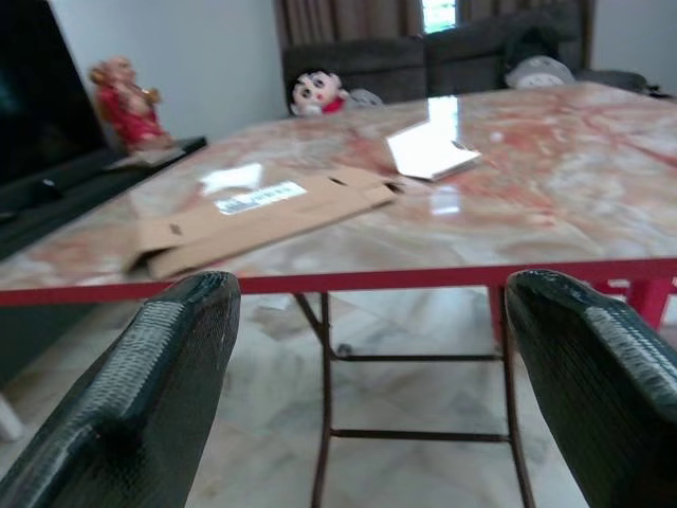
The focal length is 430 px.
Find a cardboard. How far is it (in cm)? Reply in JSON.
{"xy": [224, 228], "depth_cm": 44.7}
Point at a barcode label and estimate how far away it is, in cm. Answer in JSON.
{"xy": [282, 191], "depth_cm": 53.4}
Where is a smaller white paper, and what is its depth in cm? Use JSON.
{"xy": [424, 150], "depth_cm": 56.0}
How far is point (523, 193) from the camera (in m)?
0.438
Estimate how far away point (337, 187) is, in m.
0.508
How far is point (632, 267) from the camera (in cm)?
30.2
